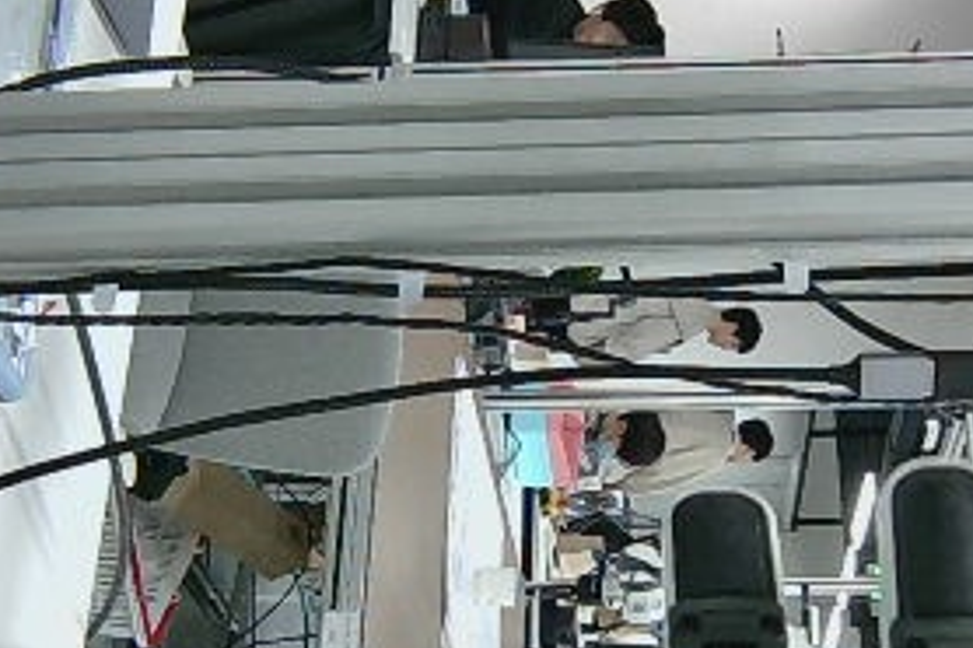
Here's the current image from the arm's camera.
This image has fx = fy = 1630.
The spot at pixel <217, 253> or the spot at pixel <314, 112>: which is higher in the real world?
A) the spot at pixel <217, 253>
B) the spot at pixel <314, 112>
B) the spot at pixel <314, 112>
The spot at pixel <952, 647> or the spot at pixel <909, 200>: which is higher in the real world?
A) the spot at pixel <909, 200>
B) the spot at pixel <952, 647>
A) the spot at pixel <909, 200>
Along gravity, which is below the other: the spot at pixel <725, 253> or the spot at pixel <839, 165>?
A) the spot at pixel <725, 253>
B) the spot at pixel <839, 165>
A) the spot at pixel <725, 253>
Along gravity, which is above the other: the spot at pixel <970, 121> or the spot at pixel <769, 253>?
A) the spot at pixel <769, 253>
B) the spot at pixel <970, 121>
B) the spot at pixel <970, 121>
